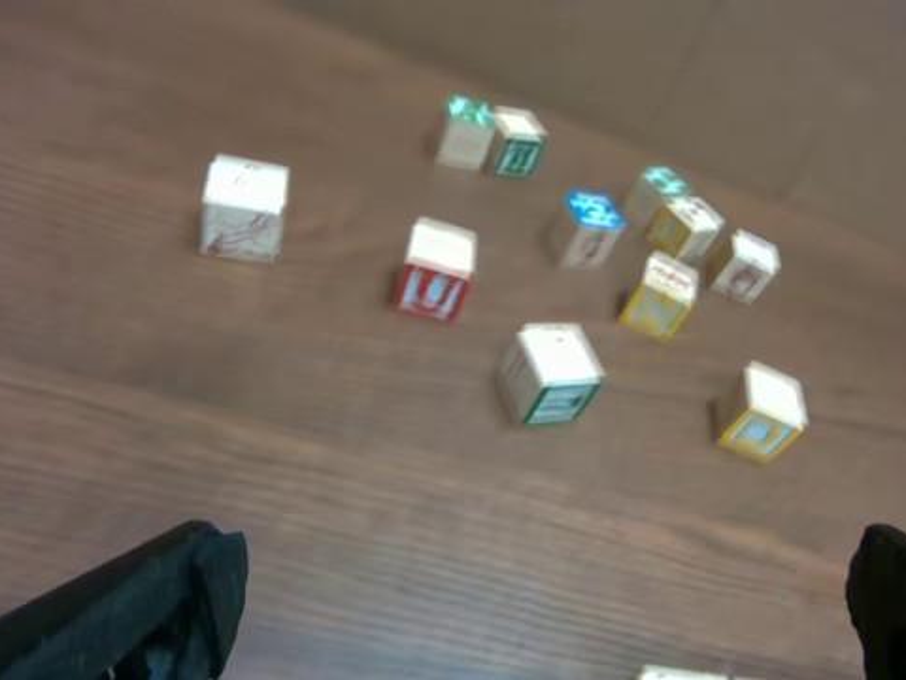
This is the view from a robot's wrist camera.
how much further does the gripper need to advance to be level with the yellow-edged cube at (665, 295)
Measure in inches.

about 9.2 in

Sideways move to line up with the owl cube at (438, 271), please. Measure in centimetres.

3.8 cm left

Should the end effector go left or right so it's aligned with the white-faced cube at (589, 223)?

right

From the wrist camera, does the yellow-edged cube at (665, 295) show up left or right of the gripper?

right

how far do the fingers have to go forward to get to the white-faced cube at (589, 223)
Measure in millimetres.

about 268 mm

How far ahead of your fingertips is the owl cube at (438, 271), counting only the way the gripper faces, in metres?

about 0.183 m

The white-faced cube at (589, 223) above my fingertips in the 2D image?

yes

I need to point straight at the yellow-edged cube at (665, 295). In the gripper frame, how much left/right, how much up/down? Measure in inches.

2.9 in right, 2.0 in down

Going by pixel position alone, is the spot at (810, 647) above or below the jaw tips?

below

